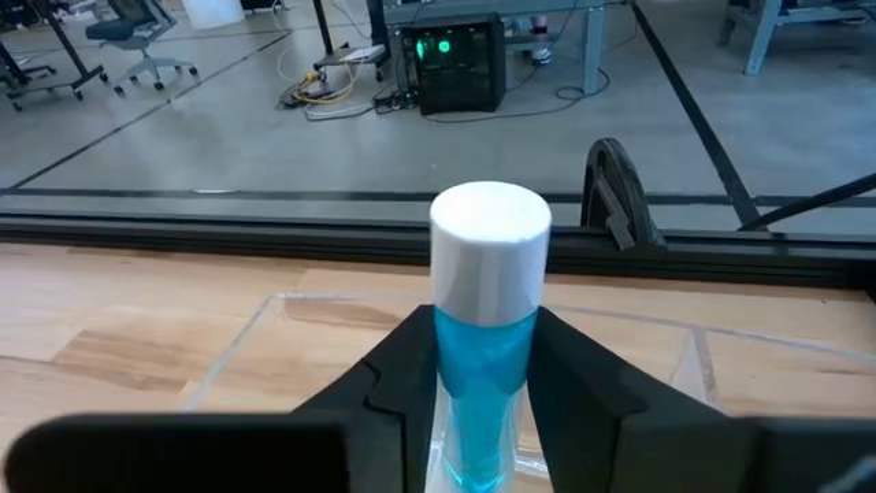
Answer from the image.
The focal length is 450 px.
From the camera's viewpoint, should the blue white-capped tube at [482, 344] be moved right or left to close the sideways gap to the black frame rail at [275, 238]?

Left.

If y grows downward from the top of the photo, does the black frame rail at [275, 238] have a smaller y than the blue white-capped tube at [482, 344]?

Yes.

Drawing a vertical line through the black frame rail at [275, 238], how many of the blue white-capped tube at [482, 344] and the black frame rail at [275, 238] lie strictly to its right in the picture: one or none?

One.

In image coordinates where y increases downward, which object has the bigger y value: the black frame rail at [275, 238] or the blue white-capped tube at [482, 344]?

The blue white-capped tube.

